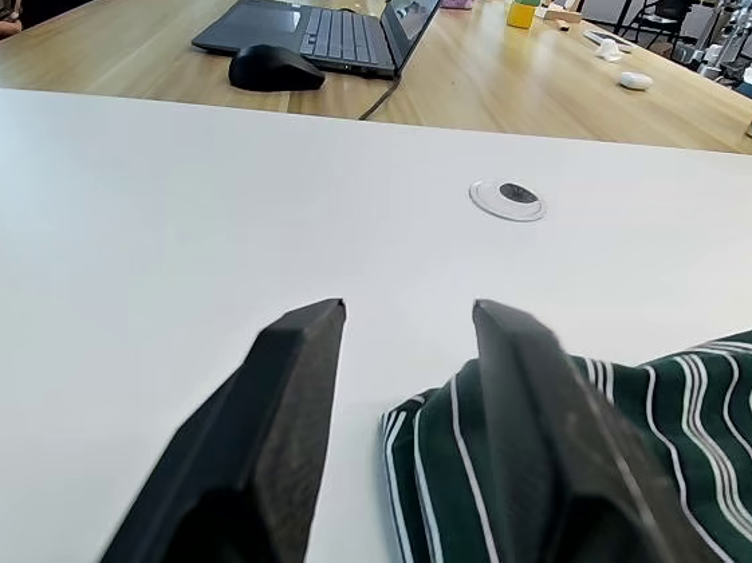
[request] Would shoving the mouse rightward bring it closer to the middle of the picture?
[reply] yes
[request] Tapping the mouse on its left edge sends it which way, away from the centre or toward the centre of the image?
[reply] toward the centre
